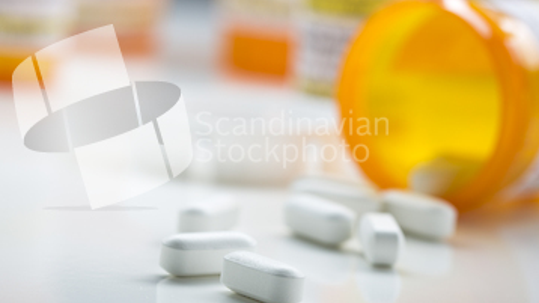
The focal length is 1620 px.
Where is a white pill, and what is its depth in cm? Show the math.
Position in the image: (200, 252)
Edges: (160, 260), (255, 241)
Size in the image = √((255 − 160)² + (260 − 241)²) = 97 px
Real size ≈ 1.5 cm
Depth = focal length × real size / size in the image = 1620 × 1.5 / 97 = 25.1 cm
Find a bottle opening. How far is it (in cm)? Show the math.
Position in the image: (422, 98)
Edges: (407, 0), (438, 195)
Size in the image = √((438 − 407)² + (195 − 0)²) = 197 px
Real size ≈ 3.8 cm
Depth = focal length × real size / size in the image = 1620 × 3.8 / 197 = 31.2 cm
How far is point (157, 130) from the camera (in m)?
0.324
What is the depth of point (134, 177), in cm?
31.5
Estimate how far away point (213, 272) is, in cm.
25.9
